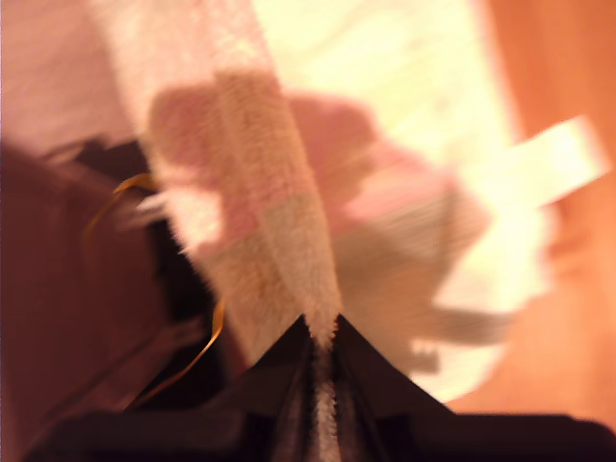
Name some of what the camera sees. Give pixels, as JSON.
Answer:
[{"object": "towel", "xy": [280, 192]}]

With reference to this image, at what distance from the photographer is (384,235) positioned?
0.202 meters

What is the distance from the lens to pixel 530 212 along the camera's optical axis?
0.200m

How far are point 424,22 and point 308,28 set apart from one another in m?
0.054

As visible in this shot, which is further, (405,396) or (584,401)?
(584,401)

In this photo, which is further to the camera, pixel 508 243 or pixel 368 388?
pixel 508 243

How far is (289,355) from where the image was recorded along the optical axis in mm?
100

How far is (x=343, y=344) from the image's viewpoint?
4.18 inches

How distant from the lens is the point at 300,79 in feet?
0.672

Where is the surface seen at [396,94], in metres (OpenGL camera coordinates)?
(0.038, 0.063, -0.203)

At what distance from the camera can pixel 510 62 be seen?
0.201 meters

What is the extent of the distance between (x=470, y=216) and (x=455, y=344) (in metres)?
0.059

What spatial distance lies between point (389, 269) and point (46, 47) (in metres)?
0.195

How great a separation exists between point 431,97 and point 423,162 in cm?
3.0

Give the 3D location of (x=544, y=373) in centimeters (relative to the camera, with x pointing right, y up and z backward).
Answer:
(10.4, -6.5, -19.9)

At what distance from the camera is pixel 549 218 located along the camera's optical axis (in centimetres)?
19.9

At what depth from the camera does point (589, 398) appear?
7.77 inches

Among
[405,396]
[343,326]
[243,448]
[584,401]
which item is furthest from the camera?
[584,401]
